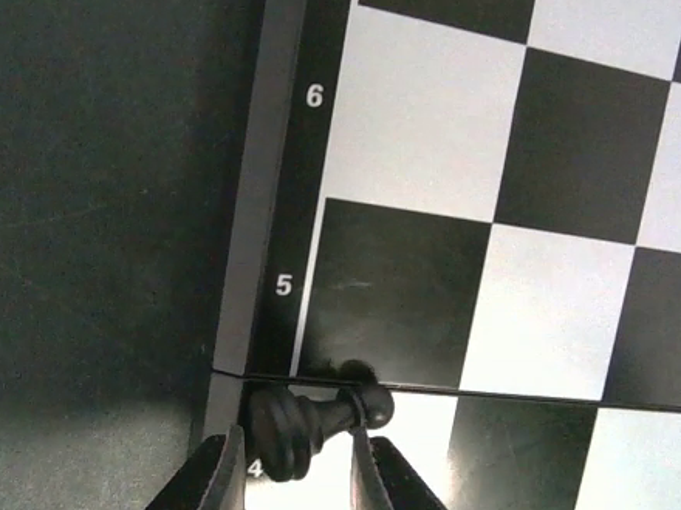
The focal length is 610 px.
1. Estimate how far from the lens the spot at pixel (x=505, y=119) is. [cm] No need to be exact. Tell me briefly.
The spot at pixel (x=505, y=119) appears at a camera distance of 11 cm.
2. Estimate how far from the lens the spot at pixel (x=364, y=207) is. [cm] No need to be exact. Tell me briefly.
The spot at pixel (x=364, y=207) appears at a camera distance of 10 cm.
3. Estimate how far from the lens the spot at pixel (x=650, y=356) is. [cm] No need to be exact. Tell me briefly.
The spot at pixel (x=650, y=356) appears at a camera distance of 13 cm.
4. Estimate how far from the lens the spot at pixel (x=516, y=133) is. [cm] No need to be exact. Tell me briefly.
The spot at pixel (x=516, y=133) appears at a camera distance of 11 cm.
5. Estimate how far from the lens the spot at pixel (x=616, y=280) is. [cm] No need to be exact. Tell me briefly.
The spot at pixel (x=616, y=280) appears at a camera distance of 12 cm.
